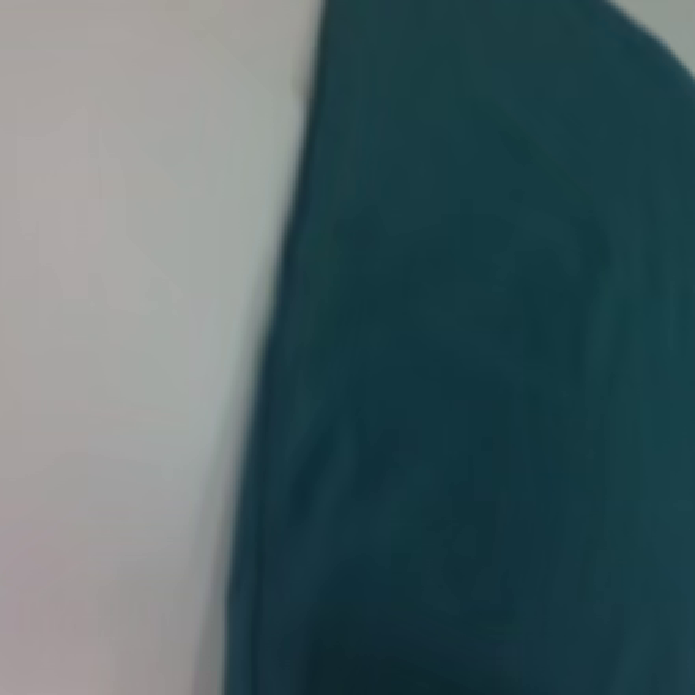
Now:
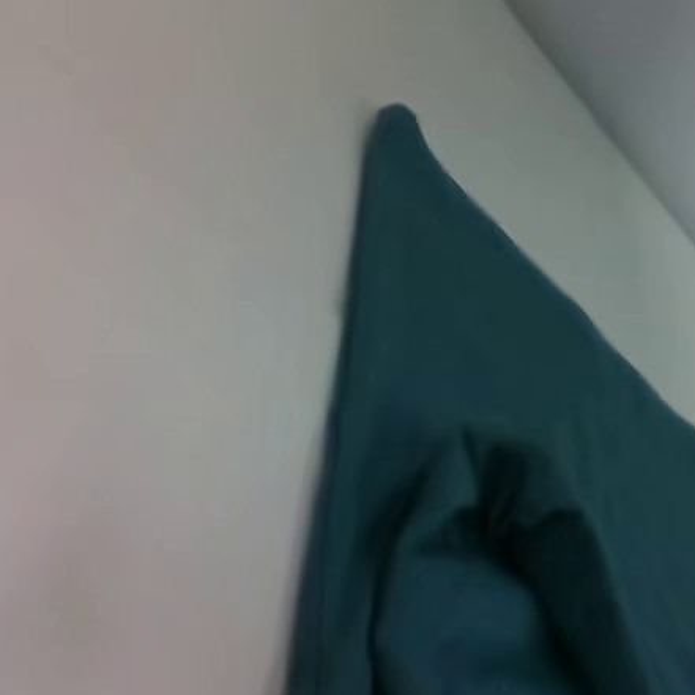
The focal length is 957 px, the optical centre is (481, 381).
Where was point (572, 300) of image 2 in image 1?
[655, 50]
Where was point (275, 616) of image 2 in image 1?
[200, 532]
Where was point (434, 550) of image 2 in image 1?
[427, 415]
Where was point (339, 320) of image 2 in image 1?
[306, 133]
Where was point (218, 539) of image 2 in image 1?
[116, 450]
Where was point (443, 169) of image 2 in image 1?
out of view
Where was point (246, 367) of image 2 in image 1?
[162, 218]
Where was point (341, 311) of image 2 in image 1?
[308, 119]
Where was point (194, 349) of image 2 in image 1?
[82, 206]
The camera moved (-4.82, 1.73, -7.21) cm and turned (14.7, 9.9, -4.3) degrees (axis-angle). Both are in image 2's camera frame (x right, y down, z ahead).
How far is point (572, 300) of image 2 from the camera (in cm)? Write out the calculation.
In image 1: (655, 50)
Lens distortion: small
With the camera's turn undone = (655, 50) rotated by (-14.7, -9.9, 4.3) degrees = (496, 318)
Parallax in x = 496 - 572 = -76 px
Pixels from centre = 496 - 481 = 15 px
Depth = (focal length * move right - pixels from centre * move ahead) / parallax = (957 * (-4.82) - 15 * (-7.21)) / (-76) = (-4612.74 - (-108.15)) / (-76) = -4504.59 / (-76) = 59.3 cm
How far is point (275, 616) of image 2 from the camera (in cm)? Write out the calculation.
In image 1: (200, 532)
Lens distortion: small
With the camera's turn undone = (200, 532) rotated by (-14.7, -9.9, 4.3) degrees = (-46, 790)
Parallax in x = -46 - 275 = -321 px
Pixels from centre = -46 - 481 = -527 px
Depth = (focal length * move right - pixels from centre * move ahead) / parallax = (957 * (-4.82) - (-527) * (-7.21)) / (-321) = (-4612.74 - 3799.67) / (-321) = -8412.41 / (-321) = 26.2 cm
